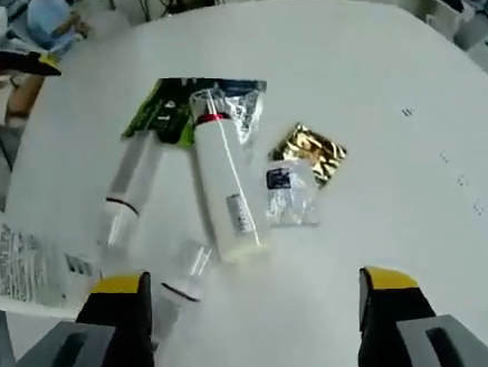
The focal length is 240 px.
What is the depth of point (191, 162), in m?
0.236
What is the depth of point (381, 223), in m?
0.199
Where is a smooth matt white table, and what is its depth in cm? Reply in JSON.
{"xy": [403, 55], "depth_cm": 38.5}
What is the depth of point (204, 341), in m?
0.147
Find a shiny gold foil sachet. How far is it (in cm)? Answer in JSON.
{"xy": [309, 147], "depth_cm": 24.3}
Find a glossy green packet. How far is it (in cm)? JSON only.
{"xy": [164, 105], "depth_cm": 27.9}
